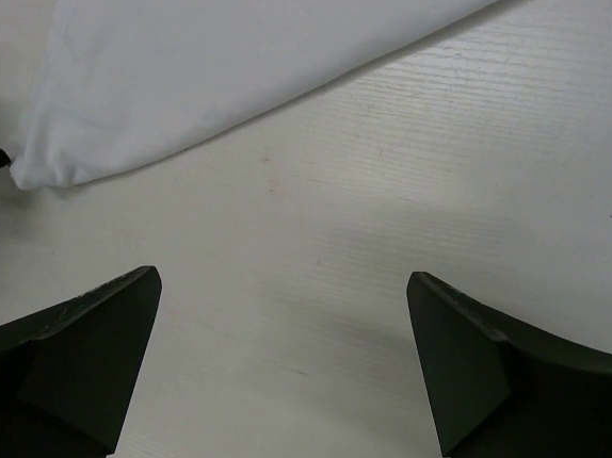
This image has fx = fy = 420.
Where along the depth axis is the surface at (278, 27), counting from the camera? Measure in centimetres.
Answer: Roughly 26.8 centimeters from the viewpoint.
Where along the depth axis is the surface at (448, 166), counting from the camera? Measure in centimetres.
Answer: Roughly 24.2 centimeters from the viewpoint.
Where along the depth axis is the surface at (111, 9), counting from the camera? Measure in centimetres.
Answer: Roughly 31.5 centimeters from the viewpoint.
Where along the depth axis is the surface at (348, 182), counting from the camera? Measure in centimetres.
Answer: Roughly 26.4 centimeters from the viewpoint.
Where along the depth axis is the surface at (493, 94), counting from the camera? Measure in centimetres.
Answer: Roughly 22.9 centimeters from the viewpoint.
